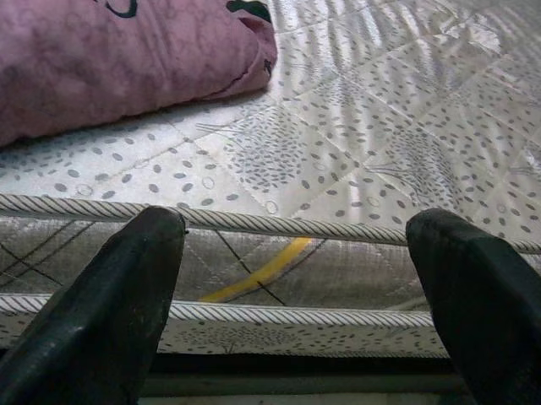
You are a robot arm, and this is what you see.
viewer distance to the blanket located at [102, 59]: 22 cm
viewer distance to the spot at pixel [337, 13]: 48 cm
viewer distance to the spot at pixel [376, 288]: 26 cm
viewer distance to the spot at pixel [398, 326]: 28 cm
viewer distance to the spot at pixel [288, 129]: 30 cm
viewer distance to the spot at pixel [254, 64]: 30 cm
